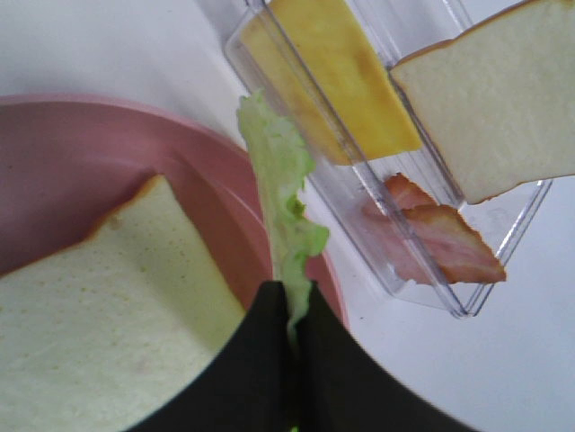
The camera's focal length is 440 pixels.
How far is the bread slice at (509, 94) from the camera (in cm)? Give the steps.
Physical size ≈ 10.0 cm
Edges: (477, 26), (549, 178)
Size in the image = √((549 − 477)² + (178 − 26)²) = 168 px
Distance from the camera = focal length × physical size / size in the image = 440 × 10.0 / 168 = 26.2 cm
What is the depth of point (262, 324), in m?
0.092
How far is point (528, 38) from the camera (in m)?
0.236
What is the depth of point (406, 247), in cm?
21.8
